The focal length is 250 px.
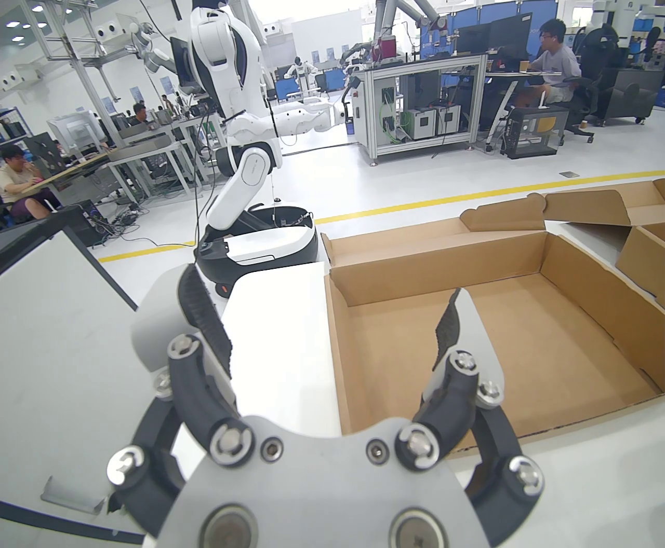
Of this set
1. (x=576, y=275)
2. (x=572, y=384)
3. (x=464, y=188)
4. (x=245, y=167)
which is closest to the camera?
(x=572, y=384)

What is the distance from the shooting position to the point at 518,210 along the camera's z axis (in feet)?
1.28

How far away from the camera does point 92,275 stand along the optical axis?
17.03 inches

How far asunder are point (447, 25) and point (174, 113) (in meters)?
3.62

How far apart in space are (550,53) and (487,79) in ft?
2.08

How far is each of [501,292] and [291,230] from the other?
1206 millimetres

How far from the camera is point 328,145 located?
3.71 metres

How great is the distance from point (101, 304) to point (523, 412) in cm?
63.3

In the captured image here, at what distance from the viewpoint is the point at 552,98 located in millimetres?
2387

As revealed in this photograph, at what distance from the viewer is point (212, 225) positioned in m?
1.38

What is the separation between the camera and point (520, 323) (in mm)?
299

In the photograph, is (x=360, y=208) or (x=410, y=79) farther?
(x=410, y=79)

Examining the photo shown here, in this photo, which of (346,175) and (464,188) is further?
(346,175)

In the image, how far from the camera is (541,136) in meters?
2.41

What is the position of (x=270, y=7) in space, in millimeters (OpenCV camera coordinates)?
(-895, -4524, 3840)

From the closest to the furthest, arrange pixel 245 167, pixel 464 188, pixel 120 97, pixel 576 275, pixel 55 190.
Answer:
pixel 576 275, pixel 245 167, pixel 464 188, pixel 55 190, pixel 120 97

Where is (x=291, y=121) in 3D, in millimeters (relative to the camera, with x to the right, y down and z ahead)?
(-127, -609, 957)

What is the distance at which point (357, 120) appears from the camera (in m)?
3.00

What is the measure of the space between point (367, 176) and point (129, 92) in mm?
4456

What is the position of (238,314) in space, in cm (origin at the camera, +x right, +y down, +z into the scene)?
(-13.8, 6.1, 40.3)

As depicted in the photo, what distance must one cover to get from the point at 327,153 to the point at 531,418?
3.75 meters

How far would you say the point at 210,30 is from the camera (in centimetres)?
78.0

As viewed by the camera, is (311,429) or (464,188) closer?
(311,429)
